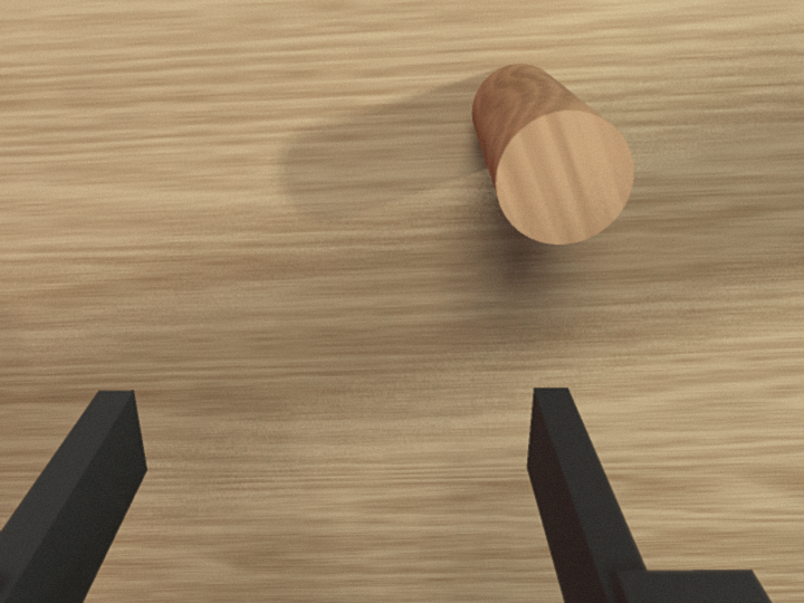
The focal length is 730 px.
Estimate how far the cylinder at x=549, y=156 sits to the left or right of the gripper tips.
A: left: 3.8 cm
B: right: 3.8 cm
B

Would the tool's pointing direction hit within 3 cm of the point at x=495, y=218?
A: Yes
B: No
B

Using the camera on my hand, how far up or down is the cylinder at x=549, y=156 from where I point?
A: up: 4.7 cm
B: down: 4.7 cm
A

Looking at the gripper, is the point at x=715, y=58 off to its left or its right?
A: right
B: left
A

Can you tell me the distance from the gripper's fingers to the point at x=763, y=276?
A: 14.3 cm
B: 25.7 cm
A

